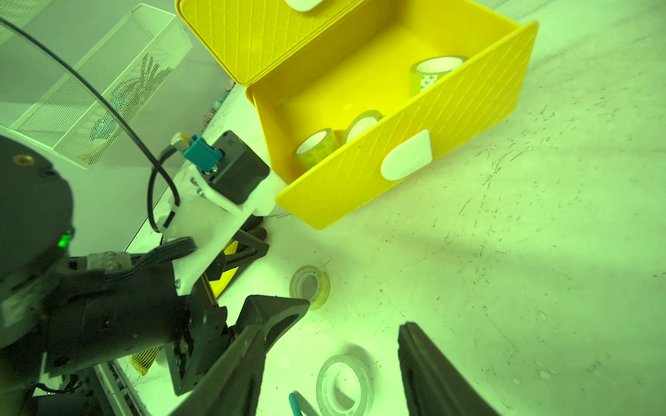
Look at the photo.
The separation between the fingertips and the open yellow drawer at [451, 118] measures 146 millimeters.
